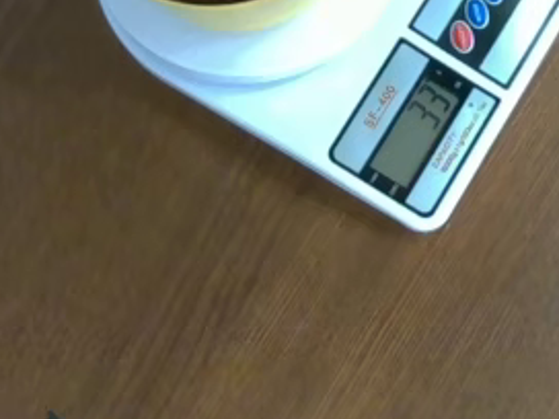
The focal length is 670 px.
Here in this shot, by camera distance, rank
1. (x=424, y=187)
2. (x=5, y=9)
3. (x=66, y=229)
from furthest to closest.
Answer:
(x=5, y=9) > (x=66, y=229) > (x=424, y=187)

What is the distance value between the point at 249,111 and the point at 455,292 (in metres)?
0.128

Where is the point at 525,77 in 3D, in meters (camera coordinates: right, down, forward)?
(0.118, -0.064, 0.308)

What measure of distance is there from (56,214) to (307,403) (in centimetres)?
15.3

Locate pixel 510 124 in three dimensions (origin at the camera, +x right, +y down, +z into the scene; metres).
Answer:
(0.115, -0.043, 0.319)

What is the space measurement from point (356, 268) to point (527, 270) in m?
0.082

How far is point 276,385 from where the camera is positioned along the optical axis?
1.026 feet

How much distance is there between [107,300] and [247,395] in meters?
0.081

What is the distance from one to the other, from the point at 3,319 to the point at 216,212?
4.44 inches

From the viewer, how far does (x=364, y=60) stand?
12.32 inches

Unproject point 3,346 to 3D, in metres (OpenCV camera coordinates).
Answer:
(-0.128, 0.065, 0.339)

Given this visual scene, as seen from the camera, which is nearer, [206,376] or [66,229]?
[206,376]

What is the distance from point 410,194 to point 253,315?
9.3 centimetres

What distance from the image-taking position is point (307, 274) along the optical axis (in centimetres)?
32.1

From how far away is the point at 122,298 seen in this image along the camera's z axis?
1.095 feet

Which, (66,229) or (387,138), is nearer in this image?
(387,138)

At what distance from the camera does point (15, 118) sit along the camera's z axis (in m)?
0.363

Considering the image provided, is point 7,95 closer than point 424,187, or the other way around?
point 424,187

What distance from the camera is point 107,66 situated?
1.182ft

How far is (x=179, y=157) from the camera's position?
0.344m

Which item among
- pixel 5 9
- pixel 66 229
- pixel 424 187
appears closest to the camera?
pixel 424 187

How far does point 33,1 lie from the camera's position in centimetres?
37.5

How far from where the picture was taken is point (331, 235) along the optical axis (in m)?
0.323
